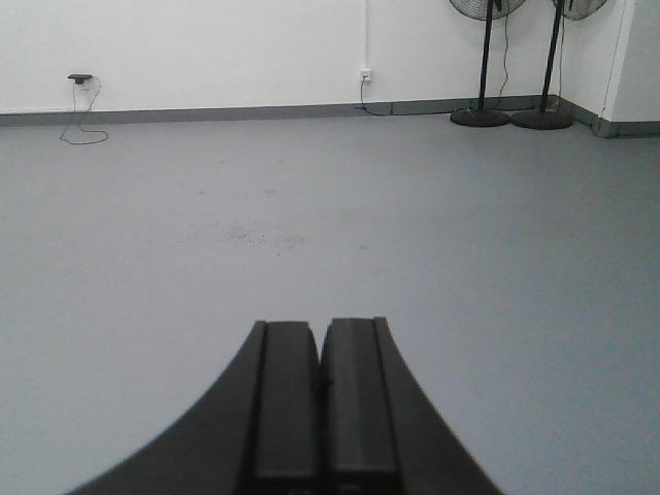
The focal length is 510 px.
the spot at pixel (x=246, y=23) distance from the white wall at (x=228, y=53): 0.24 meters
the spot at pixel (x=213, y=140) distance from the wall socket at (x=366, y=75): 1.18 meters
measured distance the spot at pixel (x=633, y=122) to the spot at pixel (x=398, y=73): 1.51 meters
depth to the wall socket at (x=366, y=75): 3.62 meters
closest to lens, the white wall at (x=228, y=53) or the spot at pixel (x=633, y=122): The spot at pixel (x=633, y=122)
